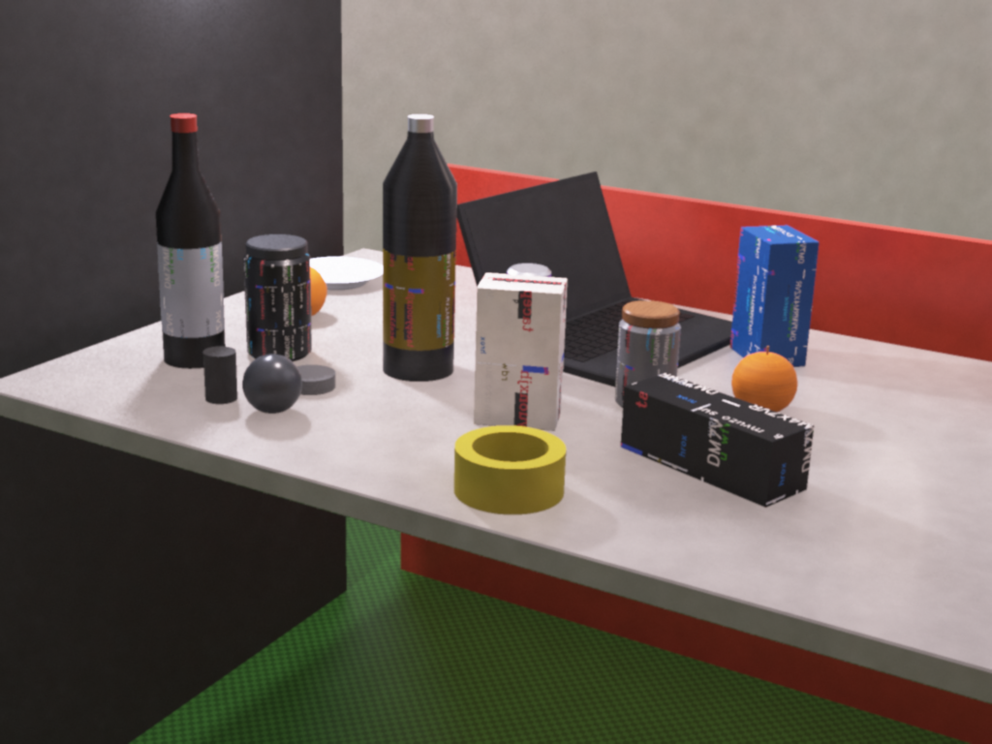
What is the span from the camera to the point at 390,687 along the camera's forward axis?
220.4cm

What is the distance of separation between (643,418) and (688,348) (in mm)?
344

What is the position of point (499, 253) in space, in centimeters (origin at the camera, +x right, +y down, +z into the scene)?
(0.4, -15.4, 179.2)

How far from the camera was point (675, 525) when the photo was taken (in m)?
1.311

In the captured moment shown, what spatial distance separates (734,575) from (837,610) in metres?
0.097

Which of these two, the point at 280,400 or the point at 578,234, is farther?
the point at 578,234

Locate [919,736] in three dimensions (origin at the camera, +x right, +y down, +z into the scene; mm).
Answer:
(650, 559, 2117)

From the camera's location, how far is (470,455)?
133.4 cm

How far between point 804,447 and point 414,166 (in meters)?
0.552

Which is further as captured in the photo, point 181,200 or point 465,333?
point 465,333

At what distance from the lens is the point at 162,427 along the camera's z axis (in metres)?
1.504

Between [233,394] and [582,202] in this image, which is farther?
[582,202]

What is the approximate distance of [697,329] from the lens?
6.066 ft

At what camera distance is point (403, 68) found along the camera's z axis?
4101 millimetres

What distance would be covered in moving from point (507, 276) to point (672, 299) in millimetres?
669

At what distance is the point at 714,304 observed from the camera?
6.927 feet

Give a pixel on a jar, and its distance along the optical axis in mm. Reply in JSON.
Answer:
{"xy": [278, 296], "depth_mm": 1677}

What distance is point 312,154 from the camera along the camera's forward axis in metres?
2.159
